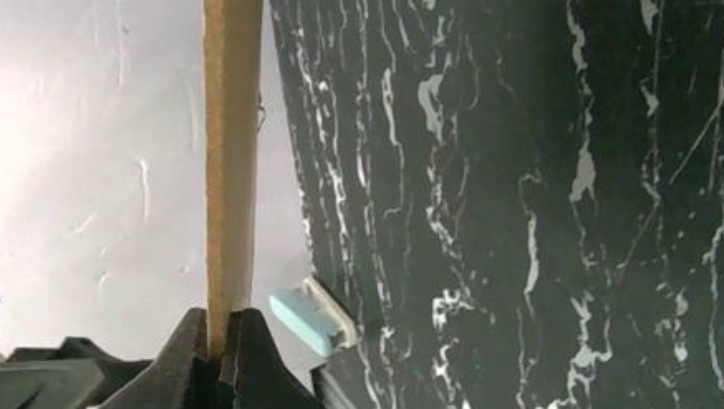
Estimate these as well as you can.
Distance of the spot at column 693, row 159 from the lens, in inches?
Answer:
11 in
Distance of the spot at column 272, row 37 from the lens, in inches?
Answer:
25 in
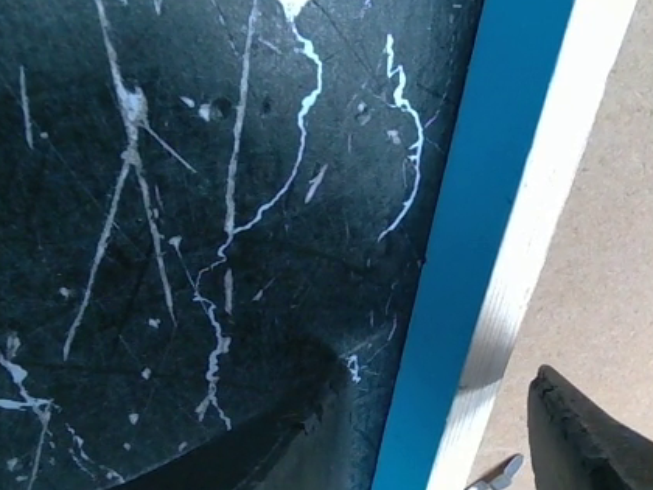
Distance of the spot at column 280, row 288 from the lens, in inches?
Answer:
5 in
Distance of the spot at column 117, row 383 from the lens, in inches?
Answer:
5 in
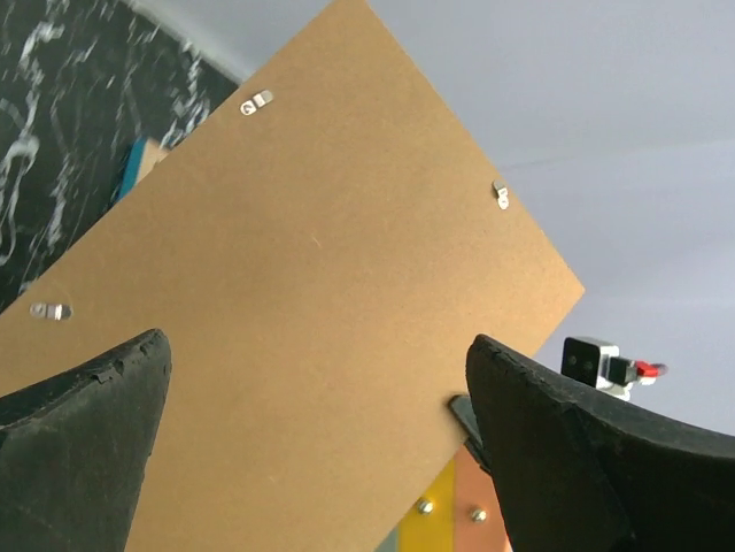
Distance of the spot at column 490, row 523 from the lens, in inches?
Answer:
27 in
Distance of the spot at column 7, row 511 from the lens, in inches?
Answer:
3 in
